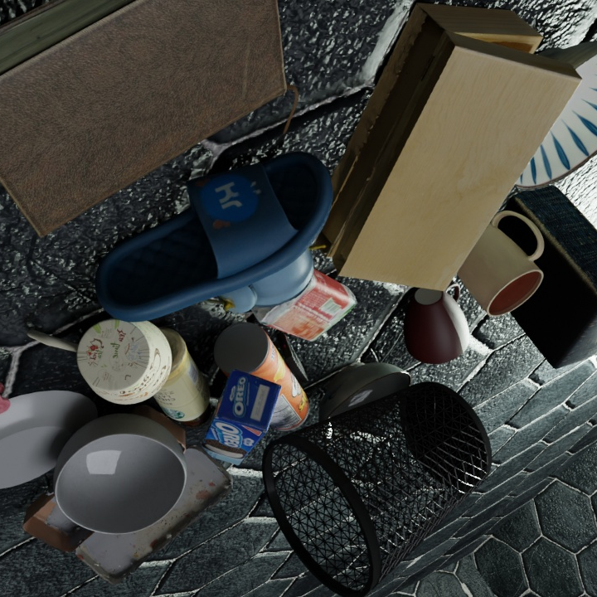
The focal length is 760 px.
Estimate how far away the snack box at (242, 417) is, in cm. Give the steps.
Endpoints: (257, 376), (224, 462)
Real span ≈ 10.4 cm
Span in the image = √((257 - 224)² + (462 - 376)²) = 92 px
Distance = focal length · real span / span in the image = 760 · 10.4 / 92 = 85.9 cm
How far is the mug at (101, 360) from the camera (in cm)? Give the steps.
Endpoints: (29, 336), (166, 336)
Real span ≈ 11.9 cm
Span in the image = 166 - 29 = 137 px
Distance = focal length · real span / span in the image = 760 · 11.9 / 137 = 66.0 cm
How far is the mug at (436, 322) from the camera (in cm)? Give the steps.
Endpoints: (435, 290), (435, 364)
Real span ≈ 9.9 cm
Span in the image = 364 - 290 = 74 px
Distance = focal length · real span / span in the image = 760 · 9.9 / 74 = 101.7 cm
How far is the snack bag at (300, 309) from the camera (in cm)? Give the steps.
Endpoints: (278, 330), (345, 285)
Real span ≈ 8.9 cm
Span in the image = √((345 - 278)² + (330 - 285)²) = 81 px
Distance = focal length · real span / span in the image = 760 · 8.9 / 81 = 83.5 cm
